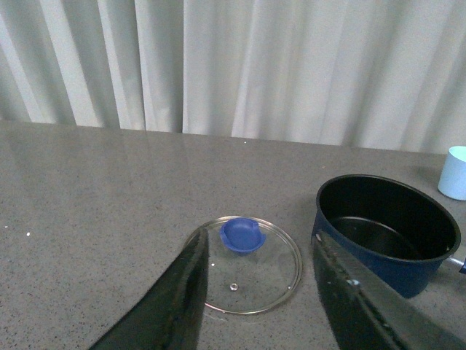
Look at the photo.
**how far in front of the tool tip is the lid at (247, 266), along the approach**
20.5 centimetres

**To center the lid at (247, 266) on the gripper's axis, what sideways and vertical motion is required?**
right 1.3 centimetres and down 23.0 centimetres

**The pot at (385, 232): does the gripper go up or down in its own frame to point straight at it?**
down

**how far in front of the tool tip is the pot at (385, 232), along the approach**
27.3 centimetres

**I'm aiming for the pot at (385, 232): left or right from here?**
right

